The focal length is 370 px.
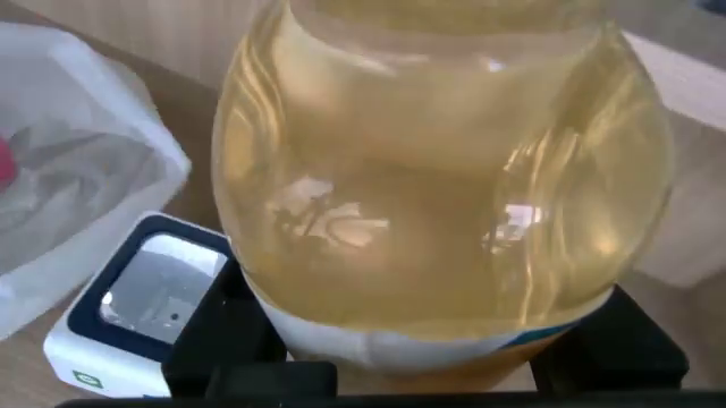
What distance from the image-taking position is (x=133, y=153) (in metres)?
0.36

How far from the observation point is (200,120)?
411 mm

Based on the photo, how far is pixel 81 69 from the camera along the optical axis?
31.9 centimetres

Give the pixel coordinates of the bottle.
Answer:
[444, 170]

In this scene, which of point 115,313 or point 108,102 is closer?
point 115,313

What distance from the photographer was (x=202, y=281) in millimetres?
253

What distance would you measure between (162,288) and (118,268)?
35 millimetres

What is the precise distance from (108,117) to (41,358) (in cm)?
21.2

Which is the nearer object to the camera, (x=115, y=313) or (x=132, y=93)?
(x=115, y=313)

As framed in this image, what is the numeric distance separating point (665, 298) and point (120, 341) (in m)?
0.52

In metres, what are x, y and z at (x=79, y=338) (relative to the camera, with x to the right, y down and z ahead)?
(-0.165, 0.080, 0.215)

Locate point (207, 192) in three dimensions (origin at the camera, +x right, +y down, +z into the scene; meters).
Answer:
(-0.148, -0.010, 0.354)

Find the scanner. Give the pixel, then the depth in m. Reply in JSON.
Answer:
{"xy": [148, 296], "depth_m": 0.239}

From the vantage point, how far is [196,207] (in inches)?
13.37

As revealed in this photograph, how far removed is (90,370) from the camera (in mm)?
215

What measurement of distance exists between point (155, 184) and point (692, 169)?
0.48m

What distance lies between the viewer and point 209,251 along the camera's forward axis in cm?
26.9

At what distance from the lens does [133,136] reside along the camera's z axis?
0.35m
